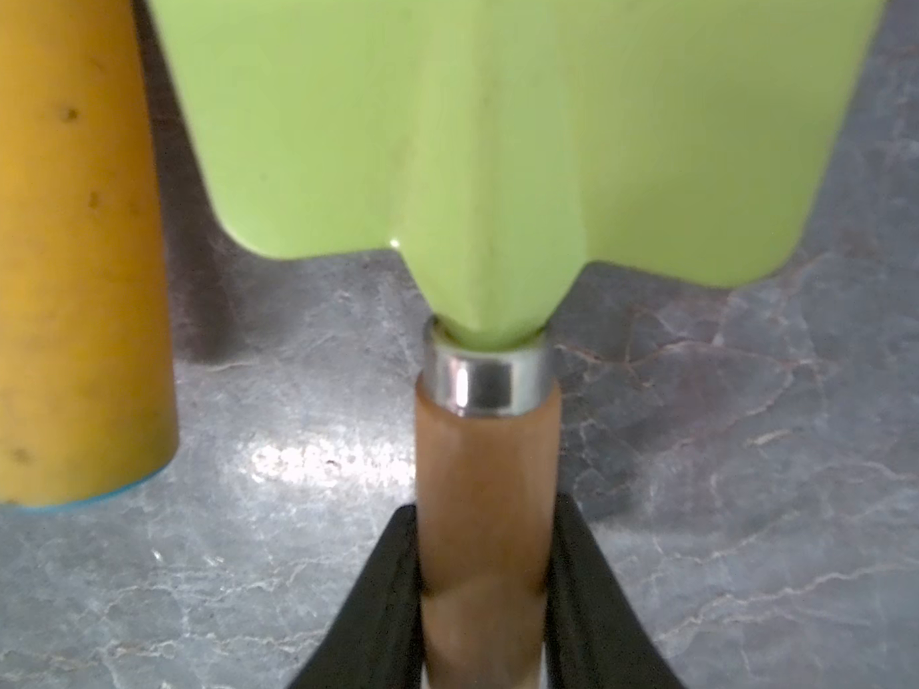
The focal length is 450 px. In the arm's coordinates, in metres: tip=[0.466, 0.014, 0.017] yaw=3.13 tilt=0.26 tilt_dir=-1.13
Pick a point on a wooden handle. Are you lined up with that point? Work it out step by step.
Wooden handle: at (468, 556)
Going straight down, the gripper lands at: (485, 537)
Error right in the image ~ 0.001 m
Error up in the image ~ 0.017 m (as if seen from straight overhead; perspective puts the point's pixel below the landing spot)
Image right, in the arm's axes = (cos(yaw), sin(yaw)) = (cos(3.13), sin(3.13)) = (-1.000, 0.012)
Image up, in the arm's axes = (-sin(yaw), cos(yaw)) = (-0.012, -1.000)
Move = error right * image right + error up * image up = 0.001 * (-1.000, 0.012) + 0.017 * (-0.012, -1.000) = (-0.001, -0.017) m
Goal = tip + move = (0.466, 0.014) + (-0.001, -0.017) = (0.465, -0.003) m
Distance to move = sqrt((-0.001)**2 + (-0.017)**2) = 0.017 m
Lined up (within 0.02 m)? 0.017 < 0.02, so yes
